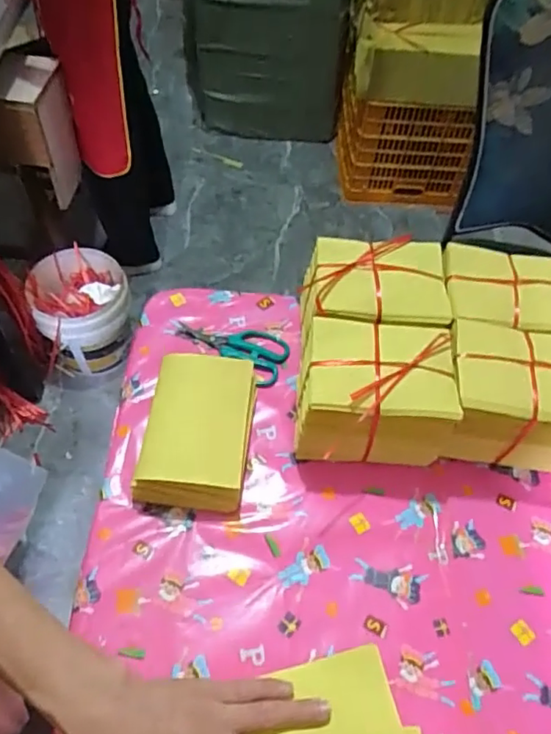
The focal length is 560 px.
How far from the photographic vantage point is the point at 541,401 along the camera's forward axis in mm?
592

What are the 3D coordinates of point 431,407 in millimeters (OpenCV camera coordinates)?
(161, 42, 581)

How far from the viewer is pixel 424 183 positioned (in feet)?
6.009

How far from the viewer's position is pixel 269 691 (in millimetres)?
407

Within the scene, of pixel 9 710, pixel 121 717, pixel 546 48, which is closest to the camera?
pixel 121 717

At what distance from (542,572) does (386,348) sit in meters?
0.301

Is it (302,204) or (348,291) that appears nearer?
(348,291)

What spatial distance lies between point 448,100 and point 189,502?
4.735 feet

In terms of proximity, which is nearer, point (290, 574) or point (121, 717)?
point (121, 717)

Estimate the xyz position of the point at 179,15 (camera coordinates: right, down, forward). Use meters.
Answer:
(-0.402, -1.476, 2.362)

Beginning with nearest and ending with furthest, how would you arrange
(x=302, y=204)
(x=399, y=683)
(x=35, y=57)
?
(x=399, y=683), (x=35, y=57), (x=302, y=204)

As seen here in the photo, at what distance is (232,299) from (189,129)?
1487 mm

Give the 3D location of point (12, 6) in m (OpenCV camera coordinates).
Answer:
(-0.607, -0.833, 1.304)

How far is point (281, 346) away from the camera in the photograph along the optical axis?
0.755 metres

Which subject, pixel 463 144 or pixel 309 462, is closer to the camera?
pixel 309 462

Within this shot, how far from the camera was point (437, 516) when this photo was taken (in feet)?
2.128

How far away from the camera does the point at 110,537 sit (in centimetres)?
61.6

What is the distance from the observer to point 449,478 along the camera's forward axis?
67.3cm

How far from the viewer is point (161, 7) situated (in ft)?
7.581

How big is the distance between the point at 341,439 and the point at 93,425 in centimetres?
101.0

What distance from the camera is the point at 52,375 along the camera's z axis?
154.5 centimetres

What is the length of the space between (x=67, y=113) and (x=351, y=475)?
1.129m

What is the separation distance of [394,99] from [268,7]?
495mm
